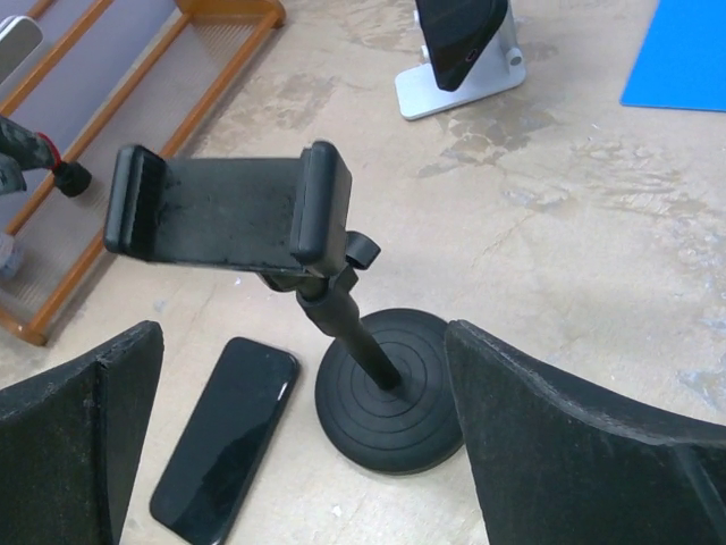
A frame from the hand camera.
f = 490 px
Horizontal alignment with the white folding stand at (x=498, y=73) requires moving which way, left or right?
Right
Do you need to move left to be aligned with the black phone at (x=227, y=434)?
Yes
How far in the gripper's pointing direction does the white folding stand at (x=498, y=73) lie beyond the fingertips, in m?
~0.330 m
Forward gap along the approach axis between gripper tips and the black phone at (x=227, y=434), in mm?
~57 mm
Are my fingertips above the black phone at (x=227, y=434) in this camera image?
Yes
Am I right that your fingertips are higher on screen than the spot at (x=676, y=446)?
Yes
